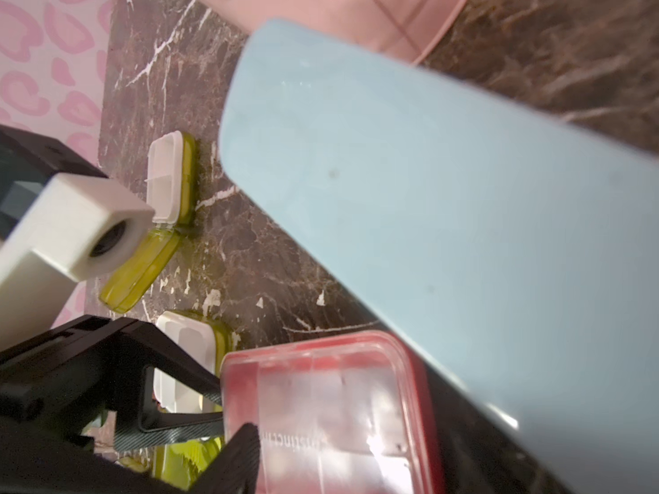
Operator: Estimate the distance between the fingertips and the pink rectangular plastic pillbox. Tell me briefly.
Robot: The pink rectangular plastic pillbox is 1 centimeter away.
